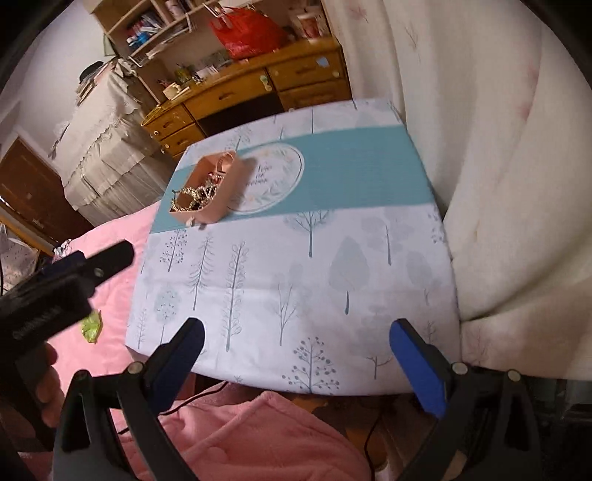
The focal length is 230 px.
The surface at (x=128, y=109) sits 36 in from the camera.
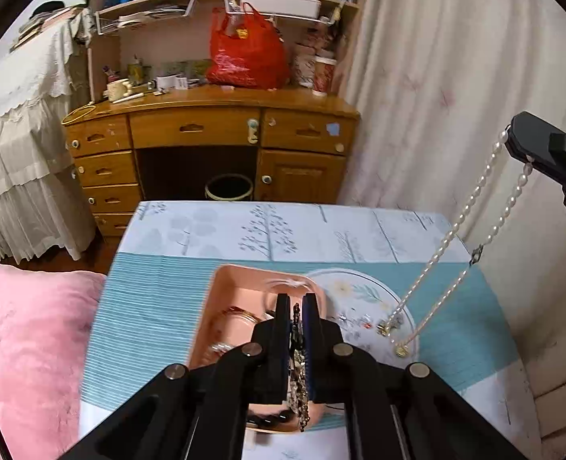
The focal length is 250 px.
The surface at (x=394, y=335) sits 11 in from the camera.
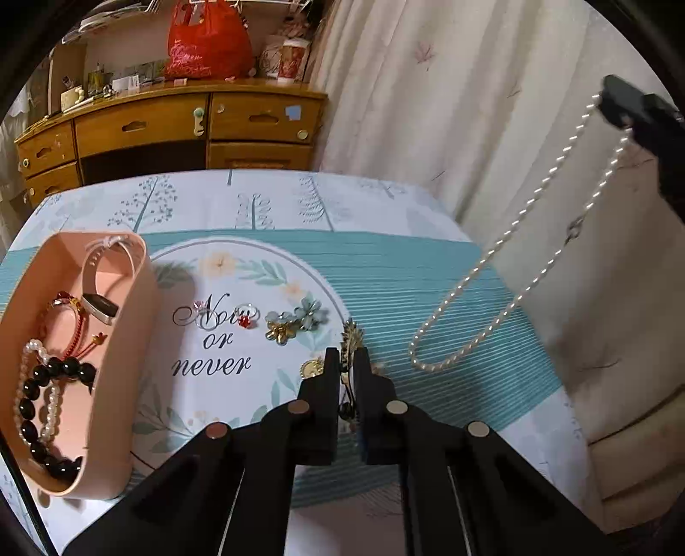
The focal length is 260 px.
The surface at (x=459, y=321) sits 9 in from the camera.
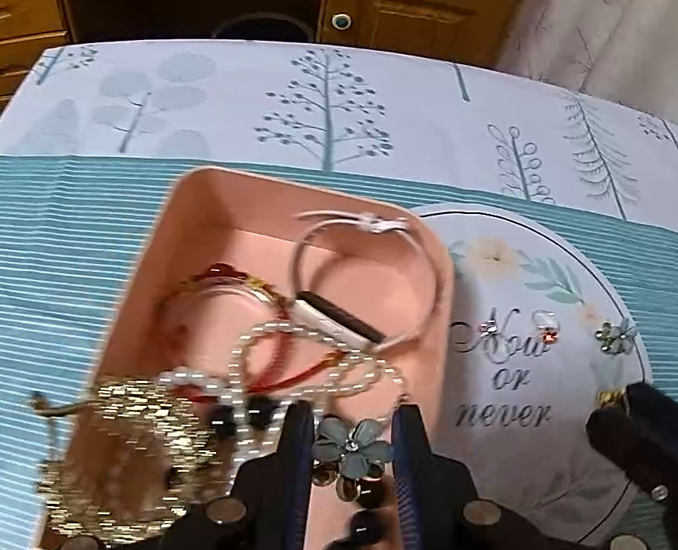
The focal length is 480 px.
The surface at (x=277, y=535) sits 3 in from the camera.
